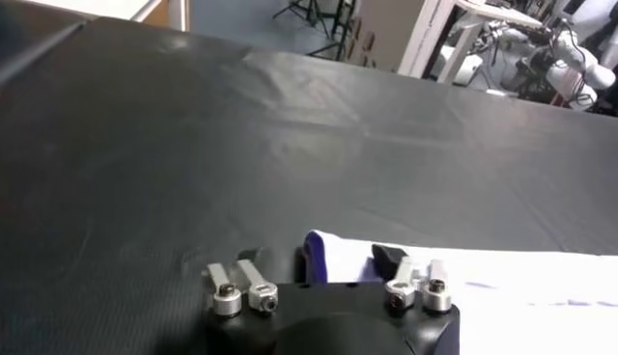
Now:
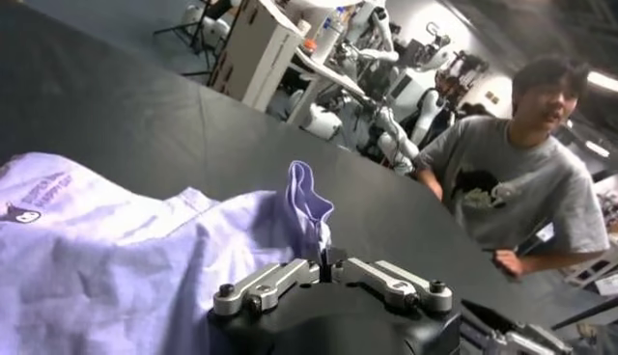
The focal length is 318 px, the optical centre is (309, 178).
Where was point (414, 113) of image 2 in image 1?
[605, 26]
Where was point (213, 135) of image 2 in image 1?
[481, 140]
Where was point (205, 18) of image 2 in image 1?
out of view
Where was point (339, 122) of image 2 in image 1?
[480, 62]
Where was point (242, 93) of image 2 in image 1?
[397, 62]
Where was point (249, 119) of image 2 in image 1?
[488, 108]
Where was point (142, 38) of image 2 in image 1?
[266, 25]
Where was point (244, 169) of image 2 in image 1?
[531, 174]
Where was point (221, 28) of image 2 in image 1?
out of view
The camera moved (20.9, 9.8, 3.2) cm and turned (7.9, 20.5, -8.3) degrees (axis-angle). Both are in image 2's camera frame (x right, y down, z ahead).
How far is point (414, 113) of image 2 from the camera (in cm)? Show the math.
Same point in image 1: (605, 26)
Lens distortion: small
Corrected for the turn = (605, 26) rotated by (-7.9, -20.5, 8.3) degrees = (444, 128)
Parallax in x = 444 − 414 = 30 px
Pixels from centre = 444 − 309 = 135 px
Depth = (focal length × move right − pixels from centre × move ahead) ÷ parallax = (318 × 20.9 − 135 × 3.2) ÷ 30 = (6646.2 − 432) ÷ 30 = 6214.2 ÷ 30 = 207.1 cm
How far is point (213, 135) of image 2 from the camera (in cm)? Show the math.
Same point in image 1: (481, 140)
Lens distortion: small
Corrected for the turn = (481, 140) rotated by (-7.9, -20.5, 8.3) degrees = (353, 201)
Parallax in x = 353 − 213 = 140 px
Pixels from centre = 353 − 309 = 44 px
Depth = (focal length × move right − pixels from centre × move ahead) ÷ parallax = (318 × 20.9 − 44 × 3.2) ÷ 140 = (6646.2 − 140.8) ÷ 140 = 6505.4 ÷ 140 = 46.5 cm
